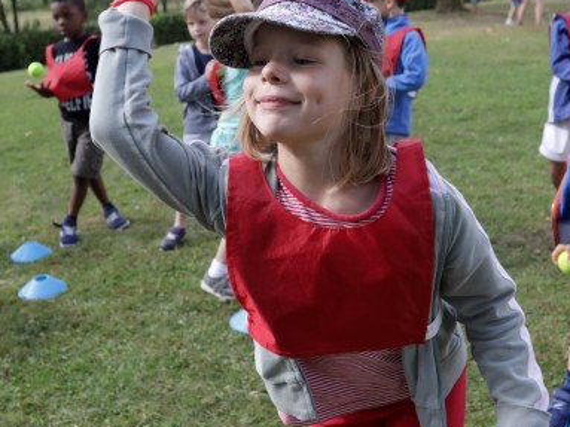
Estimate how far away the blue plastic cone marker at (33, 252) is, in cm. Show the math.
Opposite edges: (10, 257), (51, 249)
Physical span parallel to the image plane ≈ 33.6 cm
Span in the image = sqrt((51 - 10)^2 + (257 - 249)^2) = 42 px
Focal length ≈ 800 px
Distance from the camera = focal length * physical span / span in the image = 800 * 33.6 / 42 = 640.0 cm
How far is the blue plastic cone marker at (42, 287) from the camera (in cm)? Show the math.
Opposite edges: (18, 291), (67, 287)
Physical span parallel to the image plane ≈ 34.0 cm
Span in the image = sqrt((67 - 18)^2 + (291 - 287)^2) = 49 px
Distance from the camera = focal length * physical span / span in the image = 800 * 34.0 / 49 = 555.1 cm
